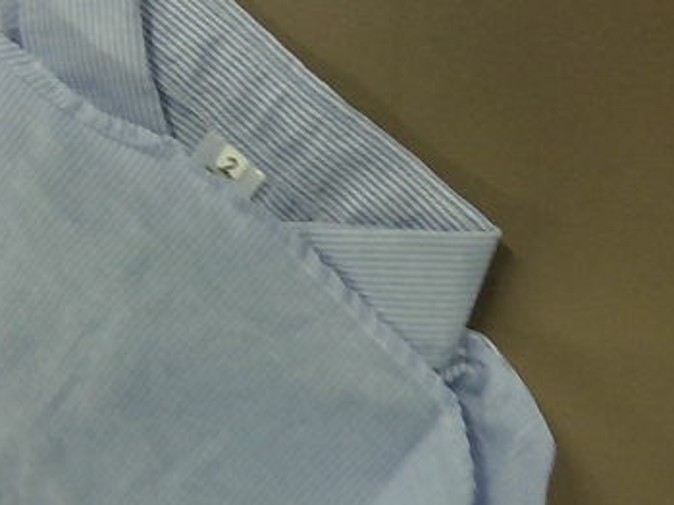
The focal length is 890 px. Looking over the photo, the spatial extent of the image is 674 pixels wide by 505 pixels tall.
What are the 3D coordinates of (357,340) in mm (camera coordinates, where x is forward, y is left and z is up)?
(272, -6, -27)

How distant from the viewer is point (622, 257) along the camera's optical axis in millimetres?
274

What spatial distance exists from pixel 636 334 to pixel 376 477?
9.0cm

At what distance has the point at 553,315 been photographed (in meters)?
0.28

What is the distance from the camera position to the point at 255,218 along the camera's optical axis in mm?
279

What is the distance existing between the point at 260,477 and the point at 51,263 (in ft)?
0.31

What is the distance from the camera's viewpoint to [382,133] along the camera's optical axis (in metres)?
0.28

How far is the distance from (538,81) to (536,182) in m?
0.03

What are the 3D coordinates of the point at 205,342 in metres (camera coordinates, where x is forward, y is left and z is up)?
(0.279, 0.041, -0.028)

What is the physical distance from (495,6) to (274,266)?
4.24 inches

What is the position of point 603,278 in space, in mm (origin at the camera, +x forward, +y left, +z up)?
(274, -81, -8)

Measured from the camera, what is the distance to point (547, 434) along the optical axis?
0.27m

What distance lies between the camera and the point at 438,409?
0.867 ft

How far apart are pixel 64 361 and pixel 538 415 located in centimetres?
14.9

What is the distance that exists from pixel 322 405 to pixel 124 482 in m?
0.07

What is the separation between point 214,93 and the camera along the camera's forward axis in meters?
0.28

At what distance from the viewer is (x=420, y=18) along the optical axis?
28.5 centimetres

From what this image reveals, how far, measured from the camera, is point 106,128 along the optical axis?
28.8 cm
